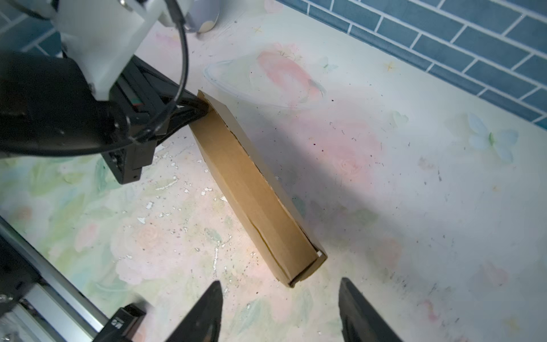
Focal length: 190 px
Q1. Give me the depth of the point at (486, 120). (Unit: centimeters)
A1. ~41.7 cm.

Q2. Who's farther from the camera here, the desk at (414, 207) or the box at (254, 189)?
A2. The desk.

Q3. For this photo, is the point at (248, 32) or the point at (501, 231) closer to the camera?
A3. The point at (501, 231).

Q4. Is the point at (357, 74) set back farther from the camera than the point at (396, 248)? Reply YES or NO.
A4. YES.

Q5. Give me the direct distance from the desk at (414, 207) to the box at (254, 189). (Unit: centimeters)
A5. ~31.3 cm.

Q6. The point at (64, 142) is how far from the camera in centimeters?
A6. ~12.9 cm.

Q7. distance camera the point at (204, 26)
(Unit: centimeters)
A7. ~45.4 cm.

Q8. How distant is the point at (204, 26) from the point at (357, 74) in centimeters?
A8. ~37.3 cm.

